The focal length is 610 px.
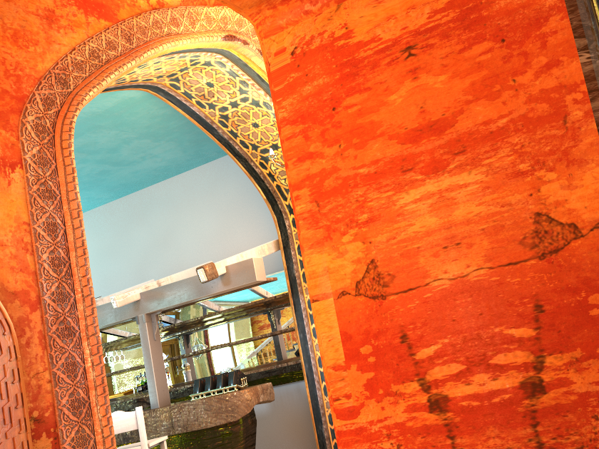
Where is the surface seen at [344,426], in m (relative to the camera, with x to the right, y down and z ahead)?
(0.16, 0.68, 2.04)

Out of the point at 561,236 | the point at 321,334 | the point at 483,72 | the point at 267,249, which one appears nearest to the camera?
the point at 561,236

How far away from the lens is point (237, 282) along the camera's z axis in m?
6.83

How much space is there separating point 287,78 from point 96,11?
296 centimetres

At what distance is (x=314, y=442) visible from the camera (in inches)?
311

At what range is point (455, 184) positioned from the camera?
187 cm

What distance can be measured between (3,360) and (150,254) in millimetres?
6343

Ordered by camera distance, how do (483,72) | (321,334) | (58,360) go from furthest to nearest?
(58,360), (321,334), (483,72)

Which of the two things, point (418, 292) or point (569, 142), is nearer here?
point (569, 142)

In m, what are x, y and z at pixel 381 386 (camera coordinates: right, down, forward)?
(0.28, 0.53, 1.97)

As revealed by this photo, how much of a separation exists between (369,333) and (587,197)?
825 mm

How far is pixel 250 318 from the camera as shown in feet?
28.1

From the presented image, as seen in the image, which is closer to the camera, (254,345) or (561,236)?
(561,236)

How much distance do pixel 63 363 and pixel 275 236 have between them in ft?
16.0

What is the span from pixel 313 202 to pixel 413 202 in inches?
15.2

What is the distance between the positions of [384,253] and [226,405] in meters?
5.15

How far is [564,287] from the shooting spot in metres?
1.65

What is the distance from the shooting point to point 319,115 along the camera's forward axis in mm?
2179

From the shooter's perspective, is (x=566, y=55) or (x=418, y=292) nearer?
(x=566, y=55)

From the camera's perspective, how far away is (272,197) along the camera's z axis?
25.0ft

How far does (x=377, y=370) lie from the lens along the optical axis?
1.98 meters

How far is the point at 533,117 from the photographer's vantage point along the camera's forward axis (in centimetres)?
174

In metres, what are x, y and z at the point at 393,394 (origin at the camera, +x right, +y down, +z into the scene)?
(0.31, 0.55, 1.94)
